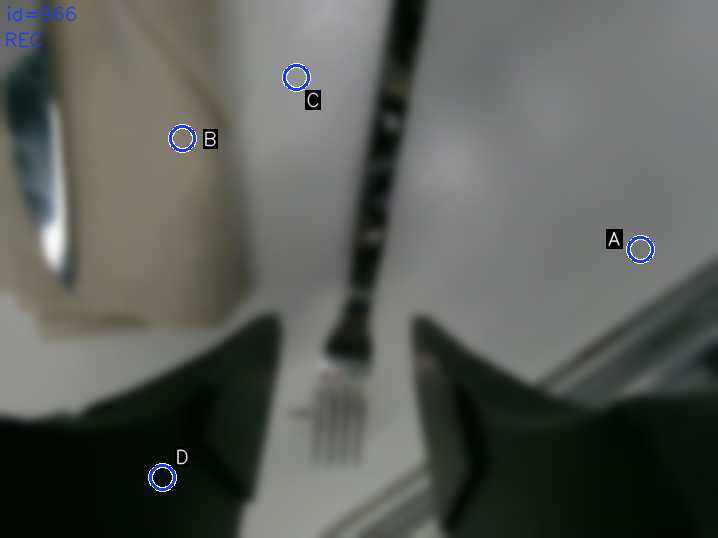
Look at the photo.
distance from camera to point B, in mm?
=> 148 millimeters.
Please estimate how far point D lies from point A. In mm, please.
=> 225 millimeters.
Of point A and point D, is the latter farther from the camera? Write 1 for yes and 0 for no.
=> 0
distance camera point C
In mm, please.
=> 167 millimeters.
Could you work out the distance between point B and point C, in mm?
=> 50 millimeters.
